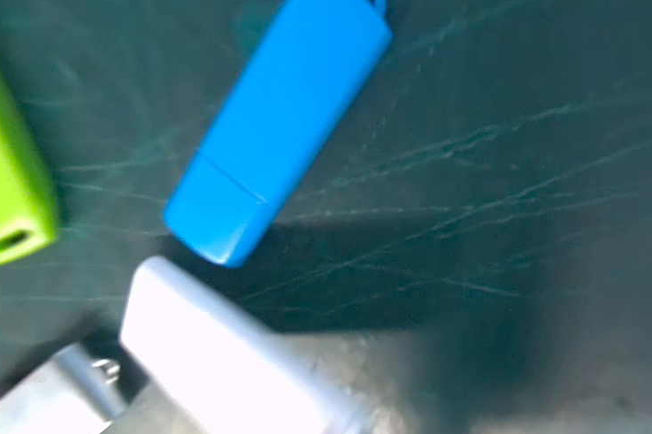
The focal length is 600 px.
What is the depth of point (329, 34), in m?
0.101
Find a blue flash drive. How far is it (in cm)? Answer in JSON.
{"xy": [324, 41], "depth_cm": 10.2}
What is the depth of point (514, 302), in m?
0.118
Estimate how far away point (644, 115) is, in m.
0.108
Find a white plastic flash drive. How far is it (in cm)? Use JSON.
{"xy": [288, 427], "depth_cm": 11.6}
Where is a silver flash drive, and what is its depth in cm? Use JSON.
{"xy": [65, 401], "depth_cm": 12.2}
